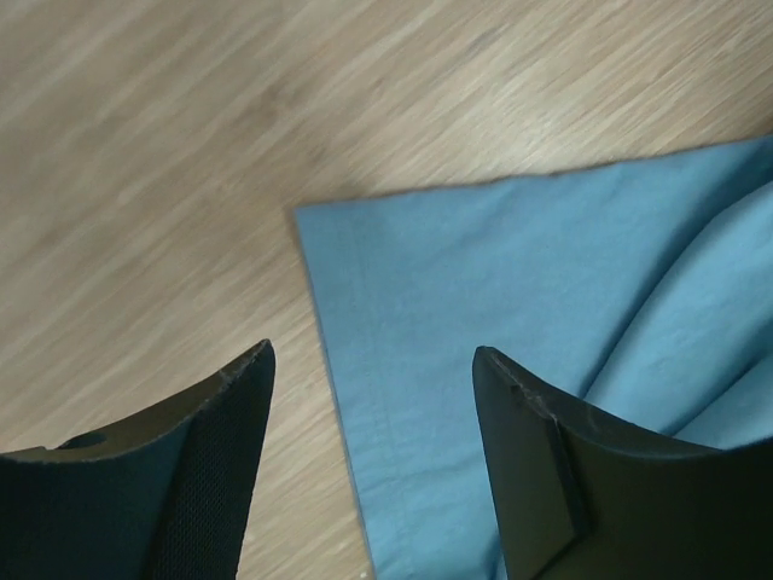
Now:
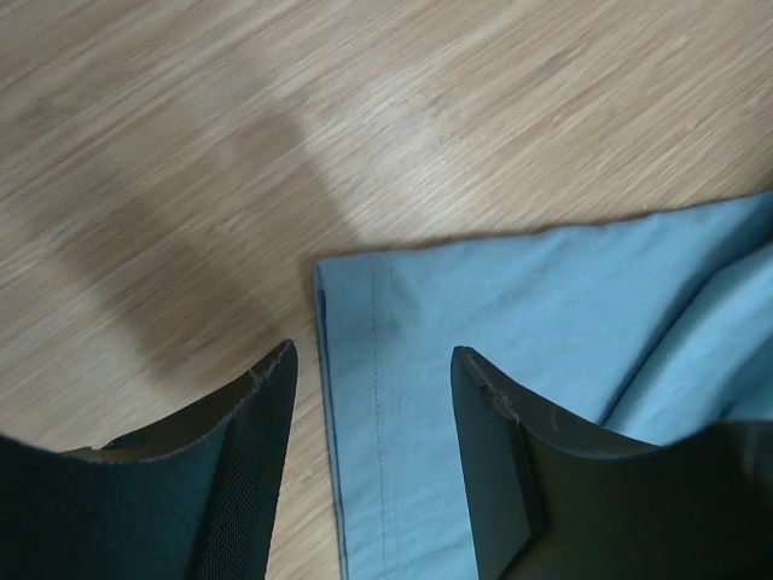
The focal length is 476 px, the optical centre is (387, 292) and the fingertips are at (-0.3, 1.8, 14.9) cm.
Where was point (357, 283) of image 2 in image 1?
[330, 228]
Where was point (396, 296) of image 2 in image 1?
[366, 238]
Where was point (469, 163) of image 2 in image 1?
[415, 130]
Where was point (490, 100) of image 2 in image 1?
[427, 78]
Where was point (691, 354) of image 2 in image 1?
[693, 302]
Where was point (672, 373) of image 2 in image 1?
[671, 321]
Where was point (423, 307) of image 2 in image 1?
[389, 247]
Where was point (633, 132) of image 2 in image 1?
[581, 89]
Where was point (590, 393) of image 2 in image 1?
[577, 336]
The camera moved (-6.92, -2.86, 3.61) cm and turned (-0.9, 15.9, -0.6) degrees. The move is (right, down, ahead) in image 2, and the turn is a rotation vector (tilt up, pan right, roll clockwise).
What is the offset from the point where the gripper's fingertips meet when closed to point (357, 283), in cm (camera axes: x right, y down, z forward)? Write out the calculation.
Match in image 1: (330, 228)
Lens distortion: small
Without the rotation = (330, 228) rotated by (0.9, -15.9, 0.6) degrees = (188, 214)
Disparity in x = 188 - 357 = -169 px
Pixels from centre = 188 - 387 = -199 px
Depth = (focal length * move right - pixels from centre * move ahead) / disparity = (476 * (-6.92) - (-199) * 3.61) / (-169) = (-3293.92 - (-718.39)) / (-169) = -2575.53 / (-169) = 15.2 cm
Right of the camera = (x - centre x) * depth / focal length = (357 - 387) * 15.2 / 476 = -1.0 cm
Down from the camera = (y - centre y) * depth / focal length = (283 - 292) * 15.2 / 476 = -0.3 cm
From the fingertips = (right, down, depth) - fingertips = (-1.0, -0.3, 15.2) - (-0.3, 1.8, 14.9) = (-0.7, -2.1, 0.3) cm
Between the fingers? no
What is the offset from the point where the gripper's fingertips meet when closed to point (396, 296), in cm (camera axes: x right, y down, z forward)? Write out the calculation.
Match in image 1: (366, 238)
Lens distortion: small
Without the rotation = (366, 238) rotated by (0.9, -15.9, 0.6) degrees = (229, 226)
Disparity in x = 229 - 396 = -167 px
Pixels from centre = 229 - 387 = -158 px
Depth = (focal length * move right - pixels from centre * move ahead) / disparity = (476 * (-6.92) - (-158) * 3.61) / (-167) = (-3293.92 - (-570.38)) / (-167) = -2723.54 / (-167) = 16.3 cm
Right of the camera = (x - centre x) * depth / focal length = (396 - 387) * 16.3 / 476 = 0.3 cm
Down from the camera = (y - centre y) * depth / focal length = (296 - 292) * 16.3 / 476 = 0.1 cm
From the fingertips = (right, down, depth) - fingertips = (0.3, 0.1, 16.3) - (-0.3, 1.8, 14.9) = (0.6, -1.7, 1.4) cm
Between the fingers? no
